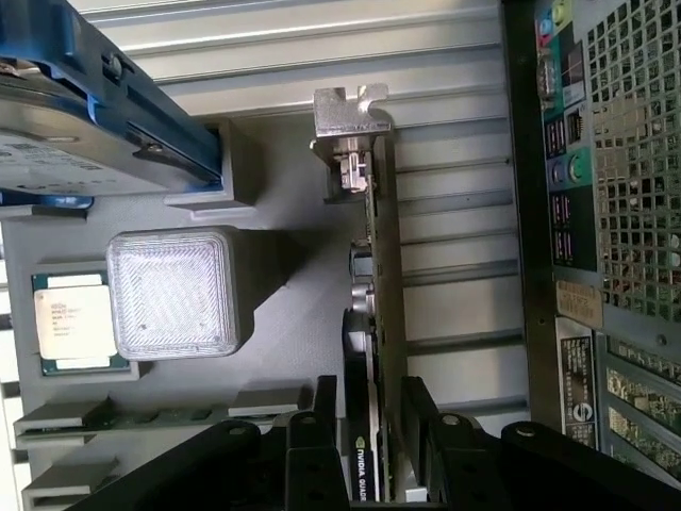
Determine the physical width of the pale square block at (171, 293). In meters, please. 0.030 m
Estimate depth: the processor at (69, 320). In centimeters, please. 21.4 cm
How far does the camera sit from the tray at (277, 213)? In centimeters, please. 22.5 cm
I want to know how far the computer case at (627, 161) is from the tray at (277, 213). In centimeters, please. 15.7 cm
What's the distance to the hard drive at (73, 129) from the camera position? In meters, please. 0.109 m
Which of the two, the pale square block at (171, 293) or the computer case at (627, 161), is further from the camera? the computer case
